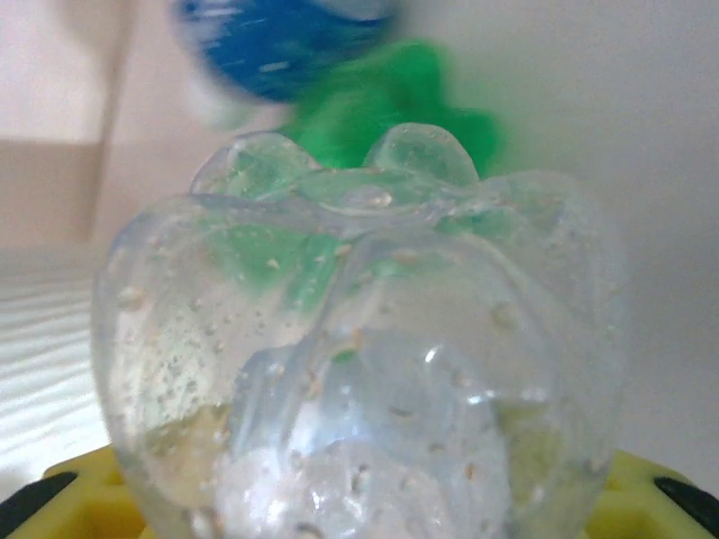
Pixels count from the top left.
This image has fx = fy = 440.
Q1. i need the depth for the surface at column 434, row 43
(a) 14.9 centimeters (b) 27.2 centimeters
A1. a

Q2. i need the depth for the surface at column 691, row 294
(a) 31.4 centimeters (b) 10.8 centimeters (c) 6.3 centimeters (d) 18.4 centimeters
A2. b

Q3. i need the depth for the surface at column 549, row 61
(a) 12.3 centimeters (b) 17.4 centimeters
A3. a

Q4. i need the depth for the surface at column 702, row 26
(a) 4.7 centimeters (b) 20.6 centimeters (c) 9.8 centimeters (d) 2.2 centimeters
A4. c

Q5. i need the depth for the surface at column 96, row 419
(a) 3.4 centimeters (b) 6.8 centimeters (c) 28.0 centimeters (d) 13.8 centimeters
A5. c

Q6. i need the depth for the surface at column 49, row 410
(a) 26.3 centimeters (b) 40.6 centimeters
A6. a

